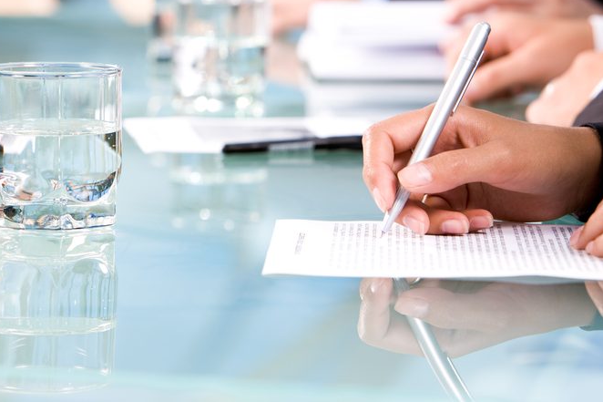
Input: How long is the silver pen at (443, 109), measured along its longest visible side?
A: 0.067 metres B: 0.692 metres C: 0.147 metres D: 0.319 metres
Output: C: 0.147 metres
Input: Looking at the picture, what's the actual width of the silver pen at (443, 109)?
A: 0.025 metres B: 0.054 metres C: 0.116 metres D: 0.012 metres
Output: D: 0.012 metres
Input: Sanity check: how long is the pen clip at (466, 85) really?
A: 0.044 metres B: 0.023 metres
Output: A: 0.044 metres
